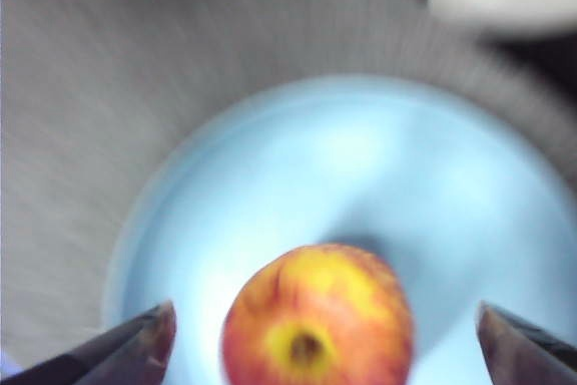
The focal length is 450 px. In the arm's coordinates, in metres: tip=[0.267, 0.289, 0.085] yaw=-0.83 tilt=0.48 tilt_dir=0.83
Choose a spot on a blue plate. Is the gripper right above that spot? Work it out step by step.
Blue plate: at (481, 218)
Going straight down, the gripper lands at: (328, 313)
Error right in the image ≈ 0.066 m
Error up in the image ≈ 0.038 m
Image right, in the arm's axes = (cos(yaw), sin(yaw)) = (cos(-0.83), sin(-0.83)) = (0.675, -0.738)
Image up, in the arm's axes = (-sin(yaw), cos(yaw)) = (0.738, 0.675)
Move = error right × image right + error up × image up = 0.066 × (0.675, -0.738) + 0.038 × (0.738, 0.675) = (0.073, -0.023) m
Goal = tip + move = (0.267, 0.289) + (0.073, -0.023) = (0.340, 0.266) m
Distance to move = √(0.073² + (-0.023)²) = 0.077 m
Lined up (within 0.02 m)? 0.077 ≥ 0.02, so no
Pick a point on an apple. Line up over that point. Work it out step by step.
Apple: at (316, 338)
Going straight down, the gripper lands at: (328, 313)
Error right in the image ≈ -0.003 m
Error up in the image ≈ -0.008 m
Image right, in the arm's axes = (cos(yaw), sin(yaw)) = (cos(-0.83), sin(-0.83)) = (0.675, -0.738)
Image up, in the arm's axes = (-sin(yaw), cos(yaw)) = (0.738, 0.675)
Move = error right × image right + error up × image up = -0.003 × (0.675, -0.738) + (-0.008) × (0.738, 0.675) = (-0.008, -0.003) m
Goal = tip + move = (0.267, 0.289) + (-0.008, -0.003) = (0.259, 0.286) m
Distance to move = √((-0.008)² + (-0.003)²) = 0.009 m
Already lined up (within 0.02 m)? 0.009 < 0.02, so yes
